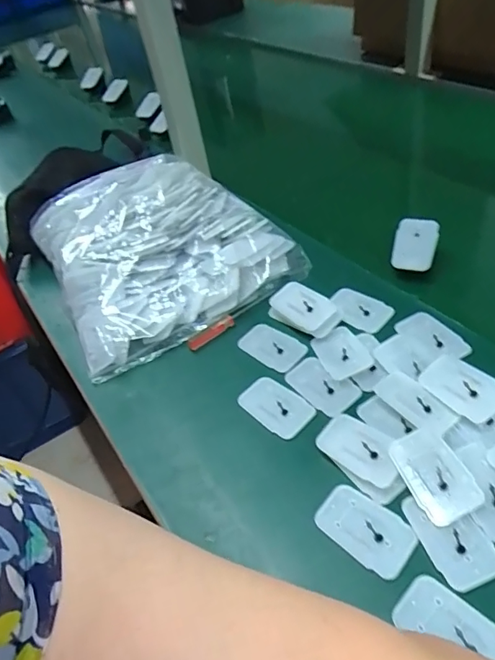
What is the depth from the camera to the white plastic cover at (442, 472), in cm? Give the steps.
Opposite edges: (410, 433), (460, 518)
True span across the view ≈ 7.7 cm
Span in pixels = √((460 - 410)² + (518 - 433)²) = 99 px
Focal length ≈ 470 px
Depth = focal length × true span / span in pixels = 470 × 7.7 / 99 = 36.6 cm
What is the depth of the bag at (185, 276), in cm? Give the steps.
Opposite edges: (84, 357), (302, 248)
True span across the view ≈ 31.0 cm
Span in pixels = √((302 - 84)² + (357 - 248)²) = 244 px
Depth = focal length × true span / span in pixels = 470 × 31.0 / 244 = 59.7 cm
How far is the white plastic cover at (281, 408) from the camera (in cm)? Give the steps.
Opposite edges: (251, 385), (303, 429)
True span across the view ≈ 6.5 cm
Span in pixels = √((303 - 251)² + (429 - 385)²) = 68 px
Depth = focal length × true span / span in pixels = 470 × 6.5 / 68 = 44.9 cm
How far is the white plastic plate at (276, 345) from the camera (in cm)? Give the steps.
Opposite edges: (248, 331), (297, 363)
True span across the view ≈ 6.3 cm
Span in pixels = √((297 - 248)² + (363 - 331)²) = 59 px
Depth = focal length × true span / span in pixels = 470 × 6.3 / 59 = 50.2 cm
